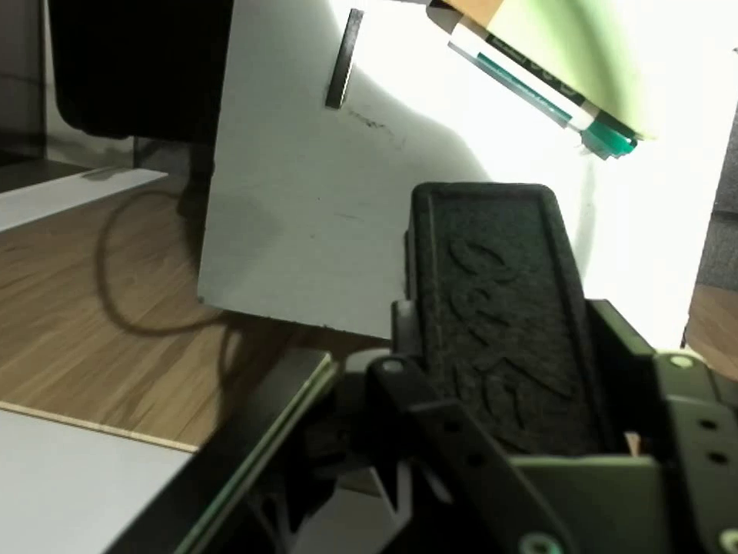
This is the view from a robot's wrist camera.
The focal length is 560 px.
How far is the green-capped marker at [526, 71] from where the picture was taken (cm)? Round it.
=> about 30 cm
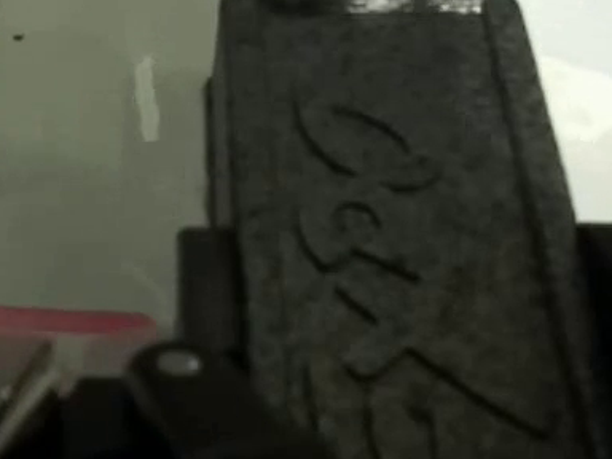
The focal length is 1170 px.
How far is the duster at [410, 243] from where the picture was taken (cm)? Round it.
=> about 16 cm
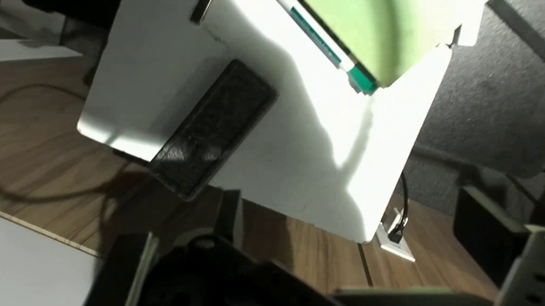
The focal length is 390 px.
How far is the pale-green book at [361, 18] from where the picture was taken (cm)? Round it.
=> about 32 cm
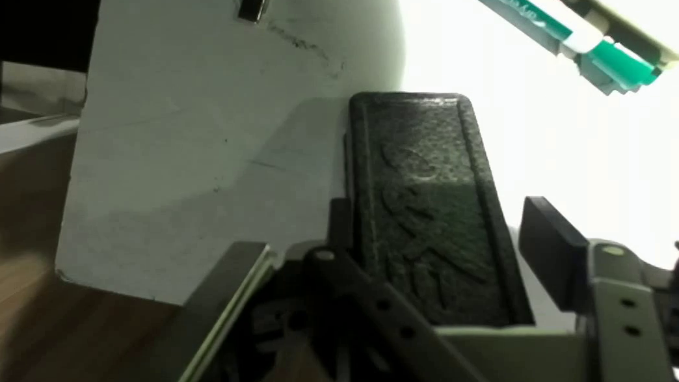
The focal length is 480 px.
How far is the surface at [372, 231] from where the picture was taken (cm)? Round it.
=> about 16 cm
